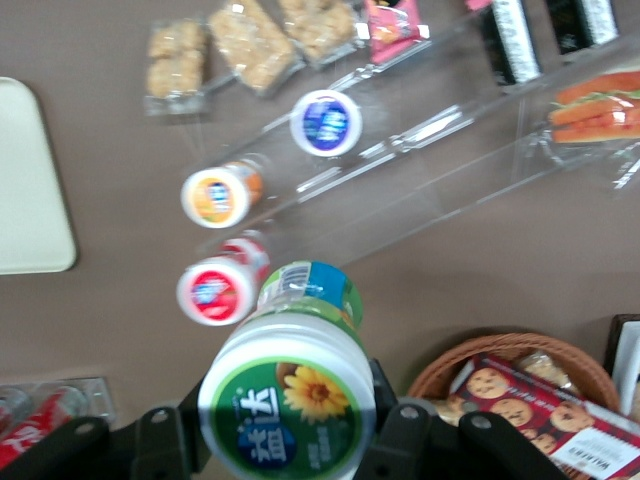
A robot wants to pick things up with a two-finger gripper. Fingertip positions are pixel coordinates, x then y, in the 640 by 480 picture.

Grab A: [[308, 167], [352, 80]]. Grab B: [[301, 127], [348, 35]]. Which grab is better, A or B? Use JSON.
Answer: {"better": "A", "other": "finger_hits_object"}

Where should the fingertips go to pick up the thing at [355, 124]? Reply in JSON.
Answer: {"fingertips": [[318, 164], [341, 83]]}

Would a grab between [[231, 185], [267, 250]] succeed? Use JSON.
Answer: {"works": false, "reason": "finger_hits_object"}

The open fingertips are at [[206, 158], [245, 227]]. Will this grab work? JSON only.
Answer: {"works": true}

